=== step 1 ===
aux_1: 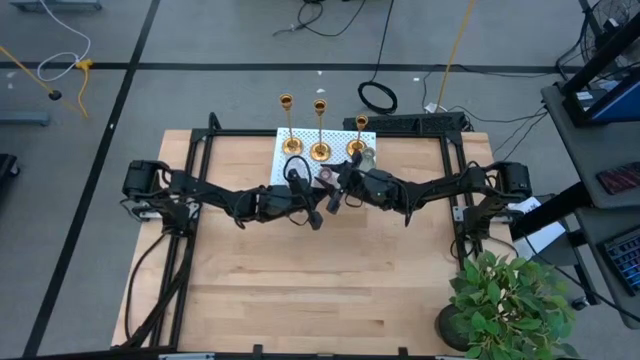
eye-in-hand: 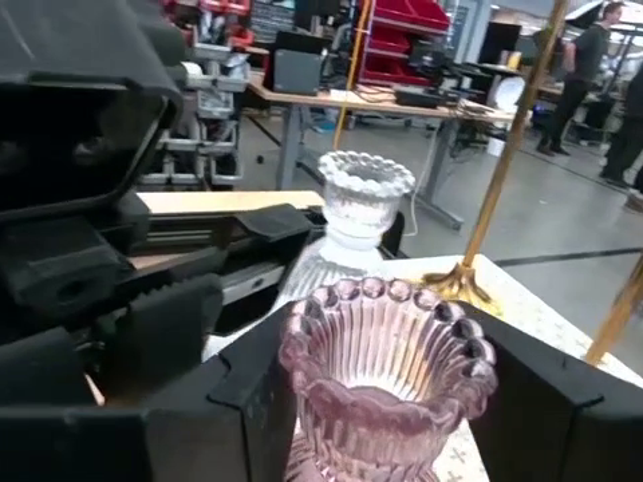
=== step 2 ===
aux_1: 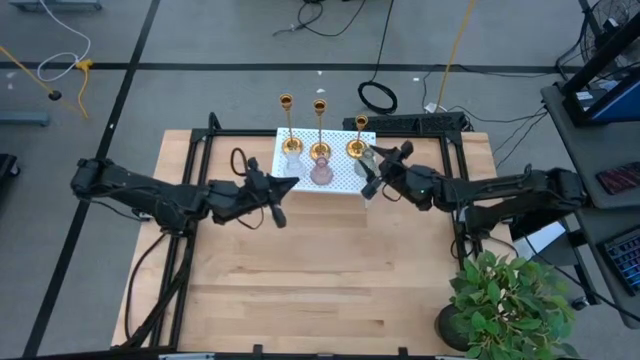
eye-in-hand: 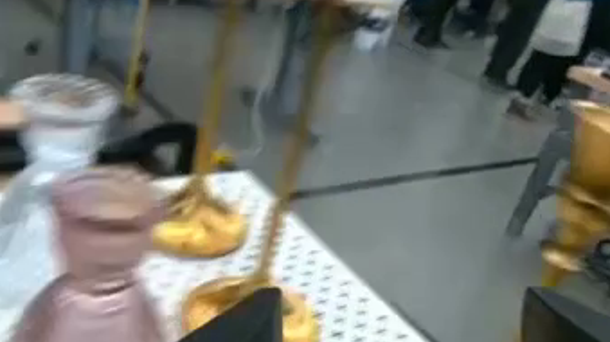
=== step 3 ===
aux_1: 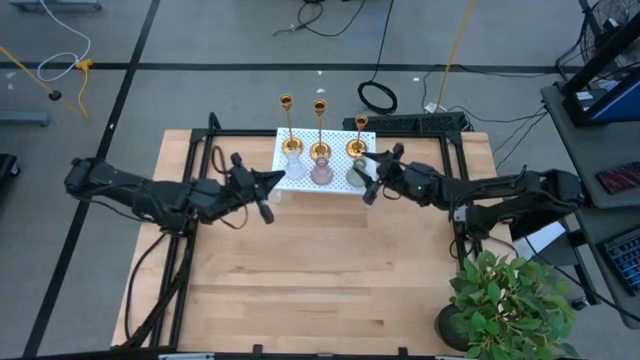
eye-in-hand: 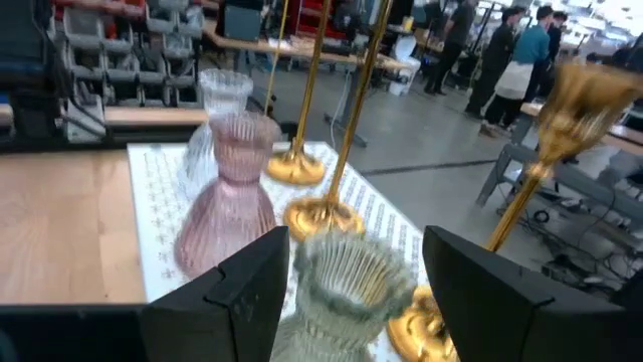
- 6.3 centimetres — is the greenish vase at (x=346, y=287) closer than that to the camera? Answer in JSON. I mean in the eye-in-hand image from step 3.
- {"estimate": false}
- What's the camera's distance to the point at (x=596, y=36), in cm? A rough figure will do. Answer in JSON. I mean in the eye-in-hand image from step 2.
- {"estimate_cm": 411}
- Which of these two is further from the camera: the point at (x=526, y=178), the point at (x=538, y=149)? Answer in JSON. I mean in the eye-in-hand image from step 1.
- {"estimate": "point at (x=538, y=149)"}
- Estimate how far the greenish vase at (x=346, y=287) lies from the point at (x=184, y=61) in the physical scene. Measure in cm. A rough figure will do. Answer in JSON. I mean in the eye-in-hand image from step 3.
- {"estimate_cm": 224}
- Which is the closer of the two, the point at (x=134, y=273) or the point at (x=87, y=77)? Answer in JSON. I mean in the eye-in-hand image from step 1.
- {"estimate": "point at (x=87, y=77)"}
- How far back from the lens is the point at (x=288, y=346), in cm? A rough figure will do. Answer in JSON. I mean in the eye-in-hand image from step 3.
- {"estimate_cm": 12}
